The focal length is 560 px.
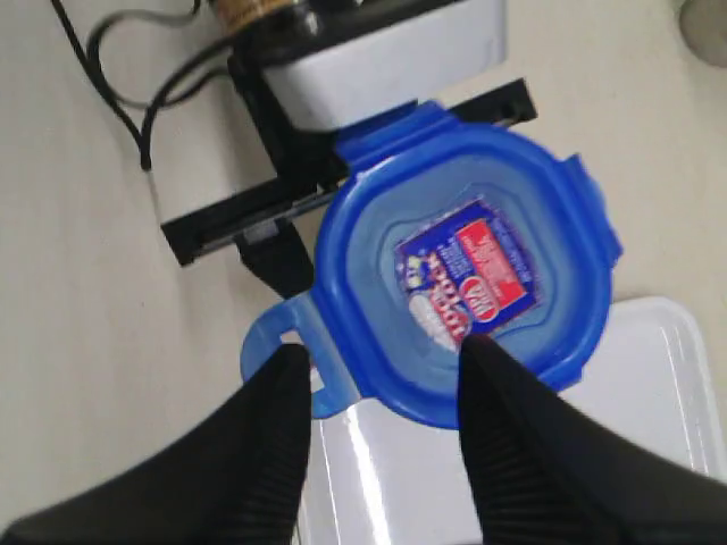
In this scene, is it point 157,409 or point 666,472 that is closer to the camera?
point 666,472

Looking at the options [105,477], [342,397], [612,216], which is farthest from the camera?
[612,216]

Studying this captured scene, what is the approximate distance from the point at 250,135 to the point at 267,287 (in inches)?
3.66

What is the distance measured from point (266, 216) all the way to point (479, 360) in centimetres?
11.7

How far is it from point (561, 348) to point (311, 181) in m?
0.101

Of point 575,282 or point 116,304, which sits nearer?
point 575,282

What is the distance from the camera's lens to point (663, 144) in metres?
0.391

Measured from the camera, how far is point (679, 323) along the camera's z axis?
37.0 cm

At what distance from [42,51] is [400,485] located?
326mm

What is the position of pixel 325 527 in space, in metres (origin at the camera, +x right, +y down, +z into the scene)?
(-0.021, 0.156, 0.318)

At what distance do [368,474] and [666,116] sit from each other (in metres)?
0.313

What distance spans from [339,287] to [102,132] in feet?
0.757

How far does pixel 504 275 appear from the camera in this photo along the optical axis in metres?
0.169

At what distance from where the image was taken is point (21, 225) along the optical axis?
0.311 meters

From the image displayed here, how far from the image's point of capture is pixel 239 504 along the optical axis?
2.46 inches

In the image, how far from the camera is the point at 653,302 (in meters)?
0.366

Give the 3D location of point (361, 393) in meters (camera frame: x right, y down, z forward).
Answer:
(0.000, 0.041, 0.161)

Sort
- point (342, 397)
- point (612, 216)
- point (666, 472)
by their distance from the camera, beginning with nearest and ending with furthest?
point (666, 472) < point (342, 397) < point (612, 216)

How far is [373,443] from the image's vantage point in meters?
0.330

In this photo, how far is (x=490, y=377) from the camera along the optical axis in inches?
3.76

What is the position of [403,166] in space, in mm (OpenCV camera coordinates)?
(12, -25, 167)

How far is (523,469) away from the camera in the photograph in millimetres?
77

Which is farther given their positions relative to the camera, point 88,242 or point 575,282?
point 88,242
